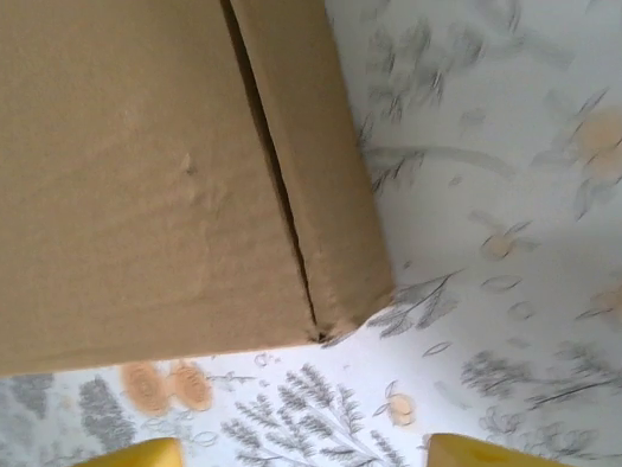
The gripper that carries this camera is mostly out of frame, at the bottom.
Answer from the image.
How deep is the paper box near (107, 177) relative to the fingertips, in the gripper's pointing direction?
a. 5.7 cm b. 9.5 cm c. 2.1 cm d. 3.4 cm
b. 9.5 cm
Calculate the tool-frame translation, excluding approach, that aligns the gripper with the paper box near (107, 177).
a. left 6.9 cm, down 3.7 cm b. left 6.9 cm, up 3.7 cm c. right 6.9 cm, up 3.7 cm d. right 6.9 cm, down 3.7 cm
b. left 6.9 cm, up 3.7 cm
